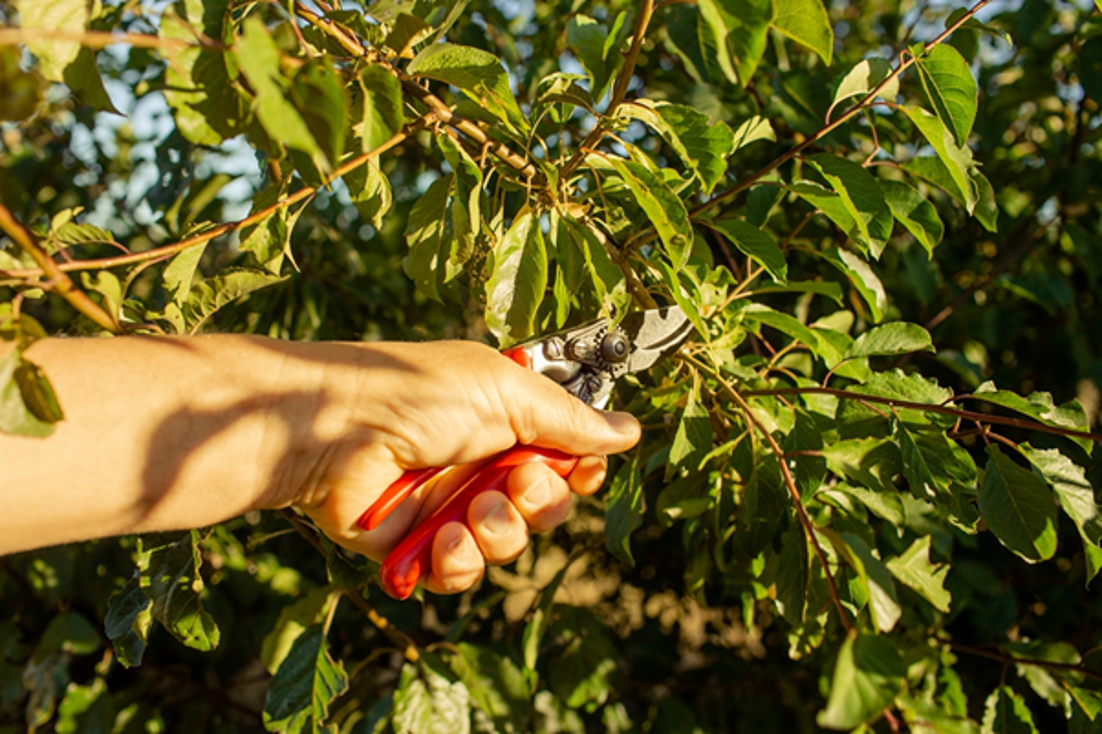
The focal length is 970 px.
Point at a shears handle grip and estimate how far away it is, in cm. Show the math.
Pixel: (456, 511)
Endpoints: (381, 581), (551, 449)
Apparent size = √((551 - 381)² + (581 - 449)²) = 215 px
Actual size ≈ 10.1 cm
Depth = focal length · actual size / apparent size = 970 · 10.1 / 215 = 45.6 cm
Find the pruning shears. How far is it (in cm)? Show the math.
Pixel: (575, 376)
Endpoints: (381, 570), (674, 306)
Apparent size = √((674 - 381)² + (570 - 306)²) = 394 px
Actual size ≈ 18.9 cm
Depth = focal length · actual size / apparent size = 970 · 18.9 / 394 = 46.5 cm
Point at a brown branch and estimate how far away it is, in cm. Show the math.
Pixel: (788, 482)
Endpoints: (685, 354), (850, 632)
Apparent size = √((850 - 685)² + (632 - 354)²) = 323 px
Actual size ≈ 13.6 cm
Depth = focal length · actual size / apparent size = 970 · 13.6 / 323 = 40.8 cm
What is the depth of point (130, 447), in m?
0.386
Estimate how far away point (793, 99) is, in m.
0.562
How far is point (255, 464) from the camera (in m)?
0.415
